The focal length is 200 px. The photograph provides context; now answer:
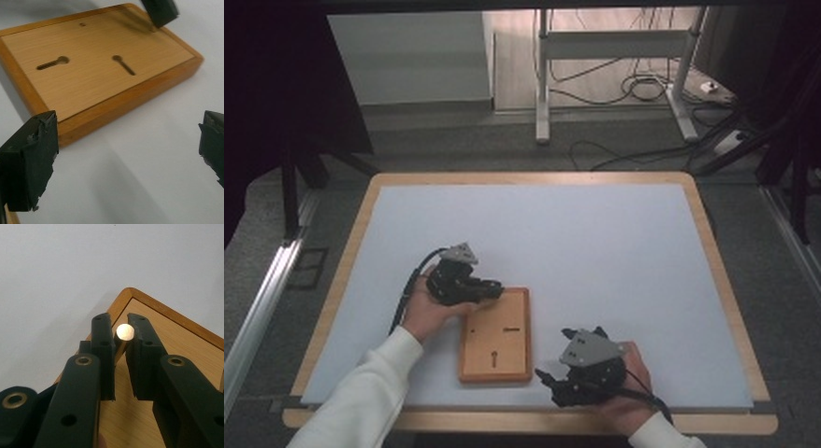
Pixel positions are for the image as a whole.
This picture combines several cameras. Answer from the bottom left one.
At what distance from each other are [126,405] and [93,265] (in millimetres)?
122

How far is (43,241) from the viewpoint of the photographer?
0.176m

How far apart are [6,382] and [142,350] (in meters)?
0.086

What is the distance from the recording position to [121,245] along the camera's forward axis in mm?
197

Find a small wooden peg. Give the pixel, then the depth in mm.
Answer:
(124, 332), 91 mm

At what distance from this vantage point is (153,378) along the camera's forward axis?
77mm

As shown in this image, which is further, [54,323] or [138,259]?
[138,259]

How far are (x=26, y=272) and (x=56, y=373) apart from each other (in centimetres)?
8.6

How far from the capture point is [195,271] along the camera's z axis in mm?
205

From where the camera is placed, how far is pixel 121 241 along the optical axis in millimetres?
200

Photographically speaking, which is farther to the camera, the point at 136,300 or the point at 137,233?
the point at 137,233

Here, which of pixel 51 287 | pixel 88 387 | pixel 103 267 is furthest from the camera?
pixel 103 267

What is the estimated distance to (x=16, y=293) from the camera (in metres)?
0.145

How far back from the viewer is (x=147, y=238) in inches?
8.34

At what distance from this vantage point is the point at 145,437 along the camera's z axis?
0.310ft

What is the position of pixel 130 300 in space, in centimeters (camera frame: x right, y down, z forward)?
(1.2, -2.4, 13.6)

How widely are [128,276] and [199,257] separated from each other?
0.093 metres

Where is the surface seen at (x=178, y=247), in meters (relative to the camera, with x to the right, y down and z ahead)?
(0.071, -0.096, 0.218)
